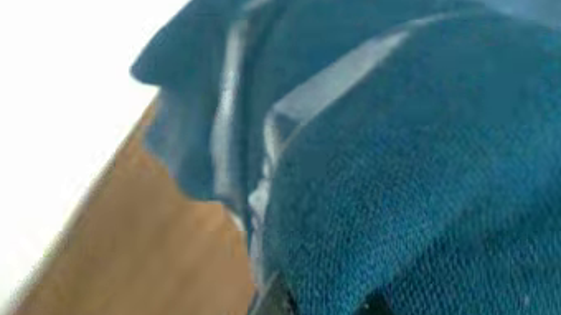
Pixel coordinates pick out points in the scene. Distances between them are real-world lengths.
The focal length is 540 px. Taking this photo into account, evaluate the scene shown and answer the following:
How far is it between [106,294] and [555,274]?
0.548 meters

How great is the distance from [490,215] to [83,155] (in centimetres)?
50.9

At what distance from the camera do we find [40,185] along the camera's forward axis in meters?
0.531

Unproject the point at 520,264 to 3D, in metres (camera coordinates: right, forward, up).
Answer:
(0.043, 0.094, -0.019)

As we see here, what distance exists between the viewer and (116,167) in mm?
589

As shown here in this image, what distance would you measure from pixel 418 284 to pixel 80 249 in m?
0.568

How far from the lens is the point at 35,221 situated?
555mm

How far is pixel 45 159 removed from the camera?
1.694 feet

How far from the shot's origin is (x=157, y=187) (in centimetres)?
56.2

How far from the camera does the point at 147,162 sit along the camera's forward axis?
57.1 cm

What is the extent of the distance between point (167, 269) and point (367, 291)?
48.8 cm

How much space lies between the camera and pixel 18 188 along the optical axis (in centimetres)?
51.6

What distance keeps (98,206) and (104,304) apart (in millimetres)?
100

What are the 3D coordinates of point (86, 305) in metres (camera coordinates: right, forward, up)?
(-0.199, 0.591, -0.152)

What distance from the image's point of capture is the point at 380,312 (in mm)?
76

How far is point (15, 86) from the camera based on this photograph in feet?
1.468

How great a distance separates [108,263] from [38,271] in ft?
0.272

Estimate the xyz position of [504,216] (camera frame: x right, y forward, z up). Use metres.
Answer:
(0.040, 0.094, -0.011)
